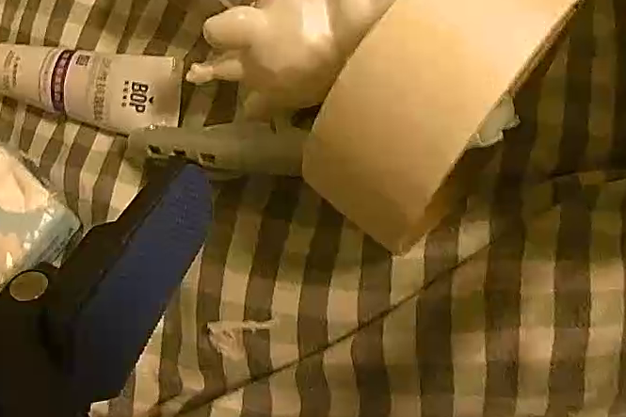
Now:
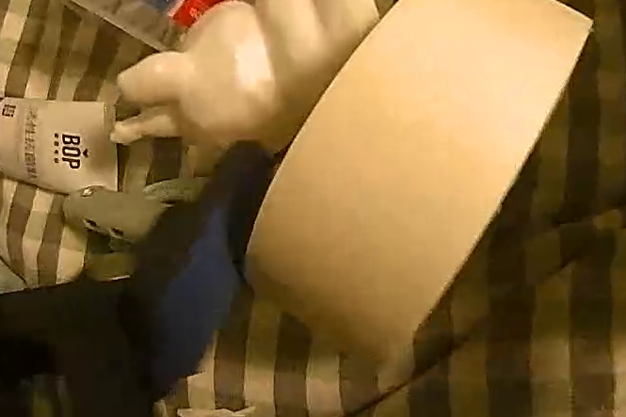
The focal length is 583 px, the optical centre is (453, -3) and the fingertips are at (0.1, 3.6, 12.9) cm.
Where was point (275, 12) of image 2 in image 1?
out of view
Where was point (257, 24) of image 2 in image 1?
out of view
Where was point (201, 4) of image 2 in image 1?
out of view
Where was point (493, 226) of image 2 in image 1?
[496, 166]
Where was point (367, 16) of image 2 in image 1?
out of view
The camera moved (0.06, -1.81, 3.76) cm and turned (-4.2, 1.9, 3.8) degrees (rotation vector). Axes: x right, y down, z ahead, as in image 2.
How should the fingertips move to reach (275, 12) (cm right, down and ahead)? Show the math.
Match in image 1: out of view, so can't triangulate
Estimated depth ≈ 13.5 cm
Right of the camera ≈ -4.3 cm
Down from the camera ≈ 0.4 cm
From the fingertips = (right, down, depth) − fingertips = (-4.3, 0.4, 13.5) − (0.1, 3.6, 12.9) = (-4.4, -3.2, 0.6) cm
Between the fingers? no
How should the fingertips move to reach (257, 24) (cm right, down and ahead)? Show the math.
Match in image 1: out of view, so can't triangulate
Estimated depth ≈ 13.5 cm
Right of the camera ≈ -4.7 cm
Down from the camera ≈ 0.7 cm
From the fingertips = (right, down, depth) − fingertips = (-4.7, 0.7, 13.5) − (0.1, 3.6, 12.9) = (-4.8, -2.9, 0.6) cm
Between the fingers? no
